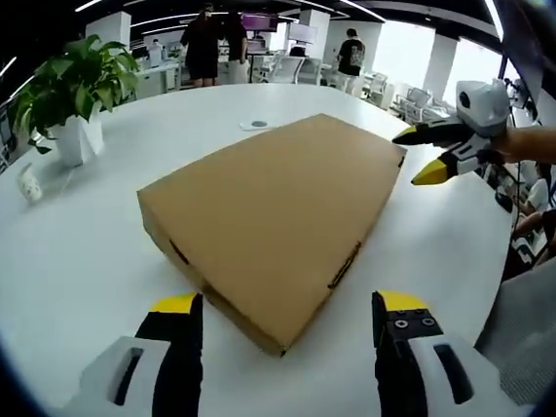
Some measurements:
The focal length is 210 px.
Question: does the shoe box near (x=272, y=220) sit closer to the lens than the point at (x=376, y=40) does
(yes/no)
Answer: Yes

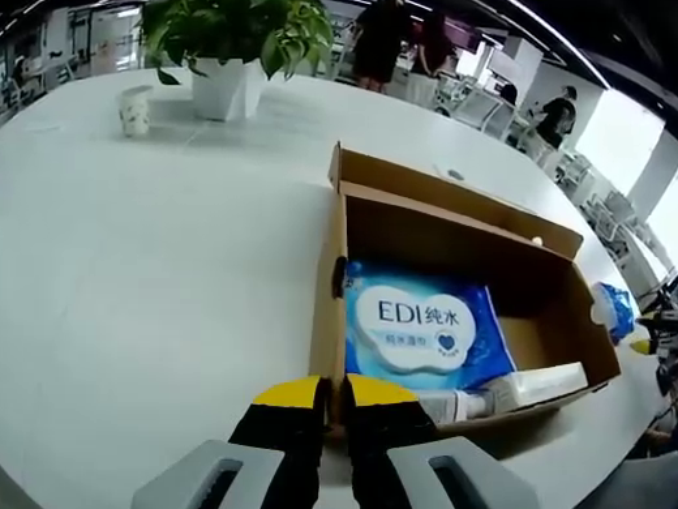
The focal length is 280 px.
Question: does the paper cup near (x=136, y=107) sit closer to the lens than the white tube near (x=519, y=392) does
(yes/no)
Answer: No

